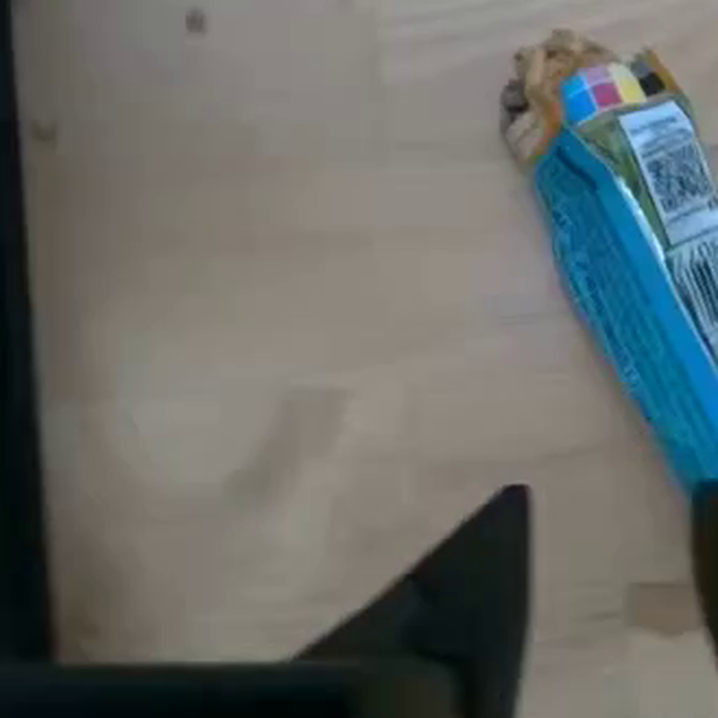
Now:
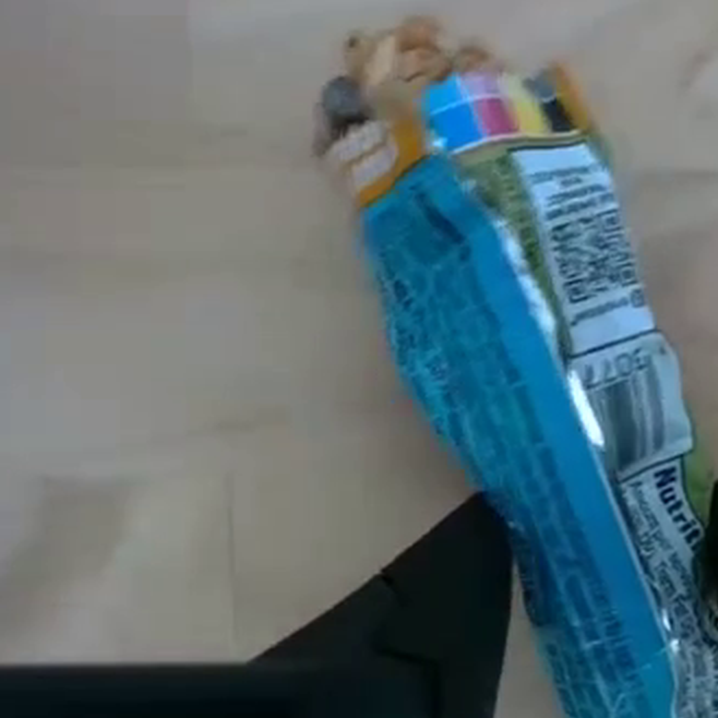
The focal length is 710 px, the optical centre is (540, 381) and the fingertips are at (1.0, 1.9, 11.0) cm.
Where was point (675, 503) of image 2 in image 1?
out of view
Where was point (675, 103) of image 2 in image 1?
[712, 99]
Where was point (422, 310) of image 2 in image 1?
[571, 227]
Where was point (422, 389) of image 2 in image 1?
[574, 279]
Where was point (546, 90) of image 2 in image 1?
[643, 68]
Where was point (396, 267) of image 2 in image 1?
[552, 201]
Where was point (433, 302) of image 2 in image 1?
[577, 220]
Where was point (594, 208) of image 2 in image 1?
[678, 145]
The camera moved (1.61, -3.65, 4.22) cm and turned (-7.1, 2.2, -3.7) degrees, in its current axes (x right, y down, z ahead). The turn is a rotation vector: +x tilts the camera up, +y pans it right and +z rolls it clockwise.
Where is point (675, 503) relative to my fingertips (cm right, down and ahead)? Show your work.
In image 1: out of view, so can't triangulate
Estimated depth ≈ 9.2 cm
Right of the camera = (x - centre x) * depth / focal length = (675 - 540) * 9.2 / 710 = 1.7 cm
Down from the camera = (y - centre y) * depth / focal length = (503 - 381) * 9.2 / 710 = 1.6 cm
From the fingertips = (right, down, depth) - fingertips = (1.7, 1.6, 9.2) - (1.0, 1.9, 11.0) = (0.7, -0.3, -1.8) cm
Between the fingers? yes
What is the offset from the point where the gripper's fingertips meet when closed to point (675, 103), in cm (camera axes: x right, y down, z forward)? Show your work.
In image 1: (712, 99)
Lens distortion: small
Corrected for the turn = (712, 99) rotated by (7.1, -2.2, 3.7) degrees = (714, 6)
Shift in y = 6 - 103 = -97 px
Pixels from centre = 6 - 381 = -375 px
Depth = (focal length * move down - pixels from centre * move ahead) / shift = (710 * (-3.65) - (-375) * 4.22) / (-97) = (-2591.5 - (-1582.5)) / (-97) = -1009 / (-97) = 10.4 cm
Right of the camera = (x - centre x) * depth / focal length = (675 - 540) * 10.4 / 710 = 2.0 cm
Down from the camera = (y - centre y) * depth / focal length = (103 - 381) * 10.4 / 710 = -4.1 cm
From the fingertips = (right, down, depth) - fingertips = (2.0, -4.1, 10.4) - (1.0, 1.9, 11.0) = (1.0, -6.0, -0.6) cm
Between the fingers? no
